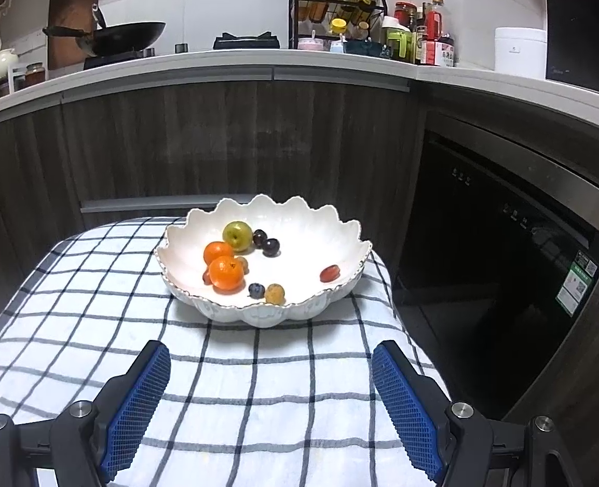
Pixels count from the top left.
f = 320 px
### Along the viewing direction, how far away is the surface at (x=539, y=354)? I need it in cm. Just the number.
39.0

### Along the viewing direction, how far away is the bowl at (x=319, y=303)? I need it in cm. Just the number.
33.0

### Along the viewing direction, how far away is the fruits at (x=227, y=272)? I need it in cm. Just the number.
40.4

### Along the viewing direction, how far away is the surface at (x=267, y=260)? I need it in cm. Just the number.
48.9

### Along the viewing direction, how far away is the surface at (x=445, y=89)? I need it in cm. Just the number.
63.8

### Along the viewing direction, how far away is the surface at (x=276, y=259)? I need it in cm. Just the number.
49.3

